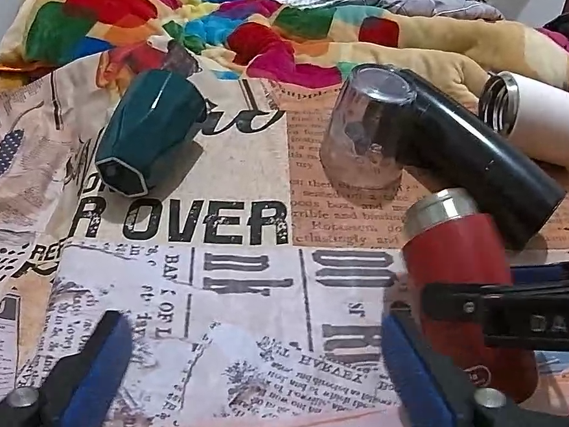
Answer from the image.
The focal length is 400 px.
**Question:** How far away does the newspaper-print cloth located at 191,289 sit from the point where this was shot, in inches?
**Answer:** 9.9 inches

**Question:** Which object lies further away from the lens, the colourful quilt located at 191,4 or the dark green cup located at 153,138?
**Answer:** the colourful quilt

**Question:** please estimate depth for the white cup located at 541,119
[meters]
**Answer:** 0.312 meters

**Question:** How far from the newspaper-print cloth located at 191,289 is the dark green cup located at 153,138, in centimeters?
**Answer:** 11.1 centimeters

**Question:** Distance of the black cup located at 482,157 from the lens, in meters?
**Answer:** 0.280 meters

